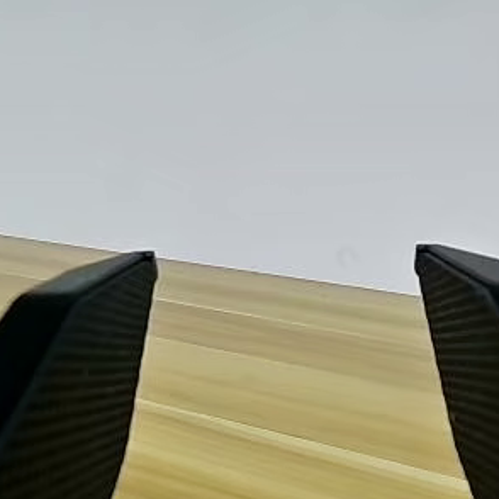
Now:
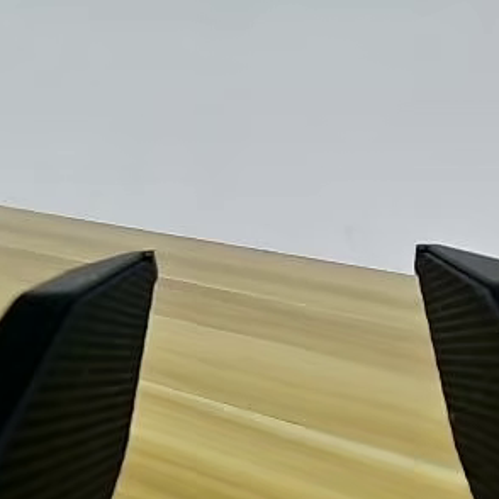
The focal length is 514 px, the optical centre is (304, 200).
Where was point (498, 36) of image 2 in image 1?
[480, 57]
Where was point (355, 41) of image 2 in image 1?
[343, 64]
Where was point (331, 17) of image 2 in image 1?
[320, 41]
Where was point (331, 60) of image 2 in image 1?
[320, 82]
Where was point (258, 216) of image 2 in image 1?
[250, 237]
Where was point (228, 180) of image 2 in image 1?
[219, 202]
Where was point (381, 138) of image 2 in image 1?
[370, 157]
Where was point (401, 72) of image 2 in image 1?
[388, 92]
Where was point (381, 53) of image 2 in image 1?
[368, 75]
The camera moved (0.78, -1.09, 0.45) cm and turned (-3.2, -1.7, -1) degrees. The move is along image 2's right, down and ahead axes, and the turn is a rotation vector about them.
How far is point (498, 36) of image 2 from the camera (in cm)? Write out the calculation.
Same point in image 1: (480, 57)
Lens distortion: small
Corrected for the turn = (480, 57) rotated by (3.2, 1.7, 1) degrees = (503, 27)
Shift in y = 27 - 36 = -9 px, too small to triangulate
Estimated depth ≈ 51.0 cm
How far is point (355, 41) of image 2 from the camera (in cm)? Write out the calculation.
Same point in image 1: (343, 64)
Lens distortion: small
Corrected for the turn = (343, 64) rotated by (3.2, 1.7, 1) degrees = (362, 33)
Shift in y = 33 - 41 = -8 px, too small to triangulate
Estimated depth ≈ 55.9 cm
